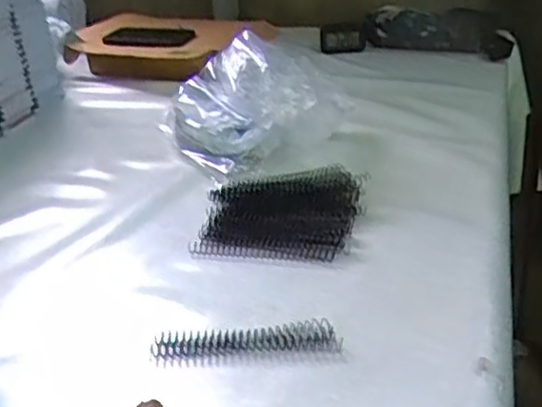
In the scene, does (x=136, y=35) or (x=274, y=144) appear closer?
(x=274, y=144)

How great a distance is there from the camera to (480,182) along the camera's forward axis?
2.666 ft

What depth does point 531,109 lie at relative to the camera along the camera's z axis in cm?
150.6

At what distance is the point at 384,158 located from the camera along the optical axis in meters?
0.932

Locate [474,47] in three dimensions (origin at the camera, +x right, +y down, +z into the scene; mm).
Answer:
(406, -312, 1357)

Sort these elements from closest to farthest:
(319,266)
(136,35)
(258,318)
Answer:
(258,318), (319,266), (136,35)

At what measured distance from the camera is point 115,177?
0.921m

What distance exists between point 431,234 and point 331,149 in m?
0.277

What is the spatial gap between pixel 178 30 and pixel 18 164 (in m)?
0.455

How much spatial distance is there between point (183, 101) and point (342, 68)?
17.93 inches

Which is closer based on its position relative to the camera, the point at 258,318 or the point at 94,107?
the point at 258,318

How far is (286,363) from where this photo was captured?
1.796ft

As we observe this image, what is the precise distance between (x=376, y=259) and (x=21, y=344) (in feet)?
1.140

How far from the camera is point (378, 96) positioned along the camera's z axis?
114.5cm

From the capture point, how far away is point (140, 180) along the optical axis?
897 millimetres

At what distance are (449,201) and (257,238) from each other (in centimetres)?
22.8

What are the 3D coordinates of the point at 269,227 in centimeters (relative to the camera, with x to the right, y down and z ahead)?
(-0.2, 2.6, 73.1)

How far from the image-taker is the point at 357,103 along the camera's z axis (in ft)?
3.628

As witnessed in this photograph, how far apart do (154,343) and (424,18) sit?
1.029 m

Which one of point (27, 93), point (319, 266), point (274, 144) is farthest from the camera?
point (27, 93)

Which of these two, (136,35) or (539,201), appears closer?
(136,35)

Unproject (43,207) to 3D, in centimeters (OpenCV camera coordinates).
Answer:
(-29.4, 0.5, 86.3)

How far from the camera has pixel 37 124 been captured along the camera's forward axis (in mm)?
1170
